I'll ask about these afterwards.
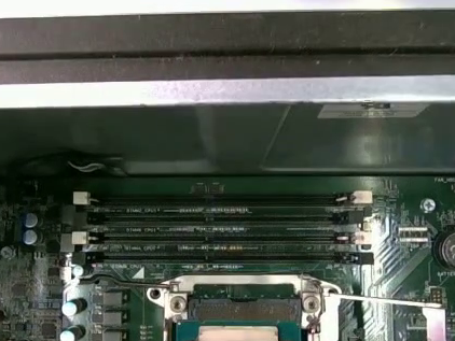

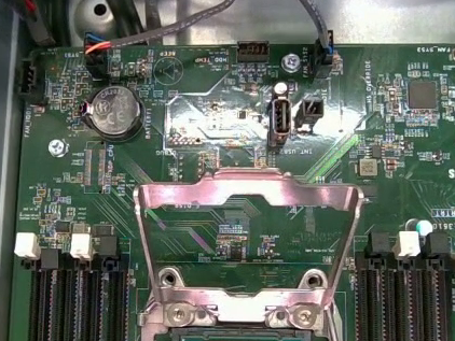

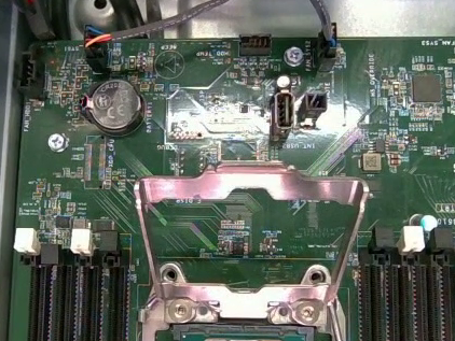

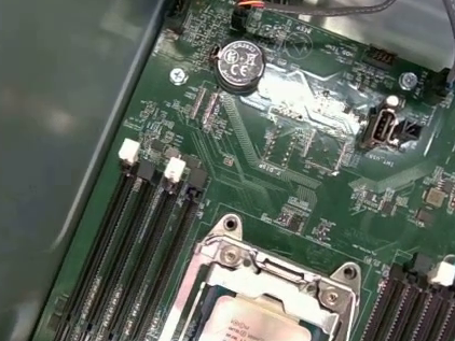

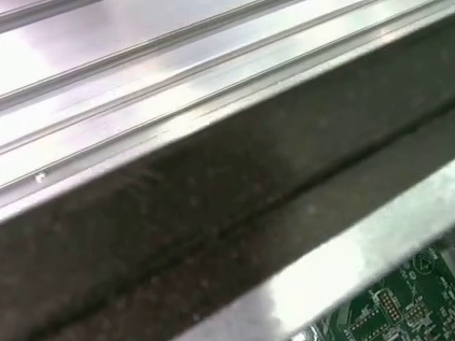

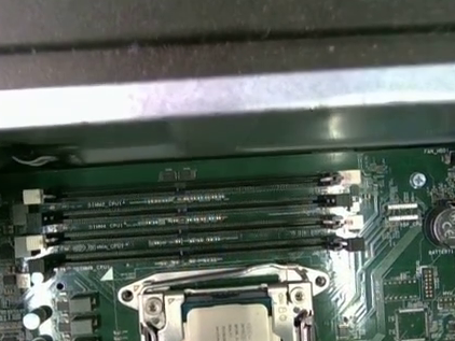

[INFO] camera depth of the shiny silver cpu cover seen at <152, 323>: 7.8in
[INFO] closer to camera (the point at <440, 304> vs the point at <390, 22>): the point at <390, 22>
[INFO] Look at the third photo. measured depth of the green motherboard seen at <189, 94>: 6.9in
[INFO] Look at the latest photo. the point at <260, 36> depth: 2.4in
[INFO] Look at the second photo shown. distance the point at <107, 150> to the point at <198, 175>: 1.5in
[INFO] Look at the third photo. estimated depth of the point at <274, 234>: 6.4in
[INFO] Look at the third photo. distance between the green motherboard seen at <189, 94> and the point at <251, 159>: 1.4in
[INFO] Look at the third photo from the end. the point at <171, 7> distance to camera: 7.8in
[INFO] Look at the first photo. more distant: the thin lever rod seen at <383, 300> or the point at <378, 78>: the thin lever rod seen at <383, 300>
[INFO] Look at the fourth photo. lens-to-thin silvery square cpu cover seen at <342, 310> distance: 7.0in
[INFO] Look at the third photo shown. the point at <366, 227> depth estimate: 6.4in
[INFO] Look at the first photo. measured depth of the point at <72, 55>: 3.4in
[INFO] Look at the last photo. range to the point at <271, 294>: 7.8in
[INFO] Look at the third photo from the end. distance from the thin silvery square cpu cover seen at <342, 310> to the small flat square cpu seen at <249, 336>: 1.6in
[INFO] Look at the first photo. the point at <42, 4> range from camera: 10.4in
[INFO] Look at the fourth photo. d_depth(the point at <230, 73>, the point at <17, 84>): 3.0in
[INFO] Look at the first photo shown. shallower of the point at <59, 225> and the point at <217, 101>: the point at <217, 101>
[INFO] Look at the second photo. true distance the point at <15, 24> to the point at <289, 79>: 4.5in
